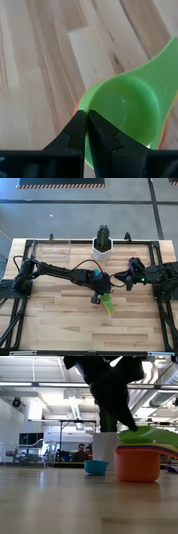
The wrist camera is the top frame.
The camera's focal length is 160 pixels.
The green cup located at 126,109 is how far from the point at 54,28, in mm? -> 175 millimetres
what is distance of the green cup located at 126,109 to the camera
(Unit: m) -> 0.135 metres
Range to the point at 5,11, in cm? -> 25.5 centimetres
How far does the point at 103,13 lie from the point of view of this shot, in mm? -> 245 millimetres
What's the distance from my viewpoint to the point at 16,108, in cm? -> 21.5 centimetres
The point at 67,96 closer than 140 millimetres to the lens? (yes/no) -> No
